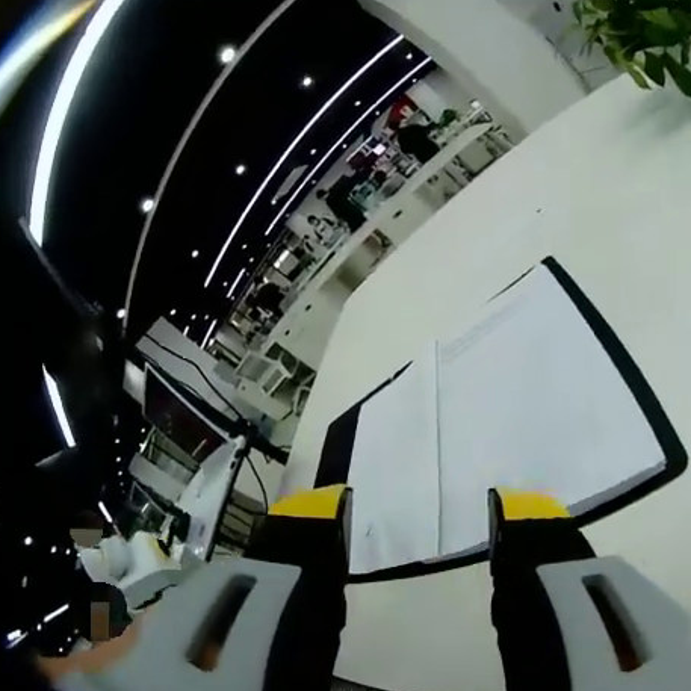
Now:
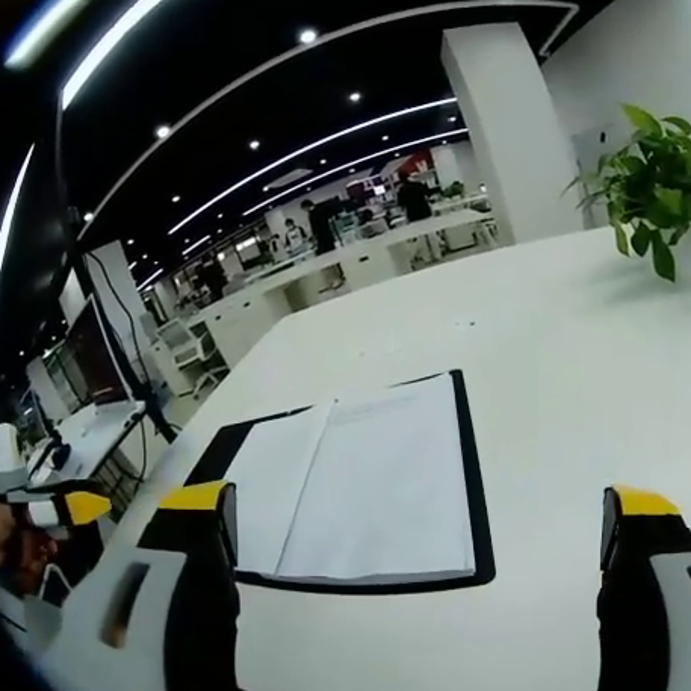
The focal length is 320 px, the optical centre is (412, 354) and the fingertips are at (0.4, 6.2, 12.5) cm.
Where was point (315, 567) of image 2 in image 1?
[482, 531]
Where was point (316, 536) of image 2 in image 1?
[472, 492]
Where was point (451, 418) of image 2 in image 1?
[566, 303]
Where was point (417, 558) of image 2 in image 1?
[597, 473]
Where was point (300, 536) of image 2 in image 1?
[453, 501]
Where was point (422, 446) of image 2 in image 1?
[550, 344]
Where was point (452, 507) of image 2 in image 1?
[613, 395]
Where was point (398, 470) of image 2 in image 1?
[535, 381]
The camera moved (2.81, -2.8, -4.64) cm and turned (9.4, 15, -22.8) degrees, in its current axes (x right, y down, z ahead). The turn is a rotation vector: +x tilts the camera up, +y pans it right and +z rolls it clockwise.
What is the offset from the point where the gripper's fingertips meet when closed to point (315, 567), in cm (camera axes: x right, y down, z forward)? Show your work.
Same point in image 1: (482, 531)
Lens distortion: too large to triangulate
Depth: about 23.5 cm
Right of the camera: about -8.9 cm
Down from the camera: about 19.5 cm
Offset = (right, down, depth) - fingertips = (-8.9, 19.5, 23.5) - (0.4, 6.2, 12.5) = (-9.3, 13.3, 11.0) cm
Would the fingertips close on that exact spot? no
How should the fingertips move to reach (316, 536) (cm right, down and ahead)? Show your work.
Same point in image 1: (472, 492)
Lens distortion: too large to triangulate
Depth: about 27.0 cm
Right of the camera: about -9.5 cm
Down from the camera: about 18.0 cm
Offset = (right, down, depth) - fingertips = (-9.5, 18.0, 27.0) - (0.4, 6.2, 12.5) = (-9.9, 11.8, 14.5) cm
Would the fingertips close on that exact spot? no
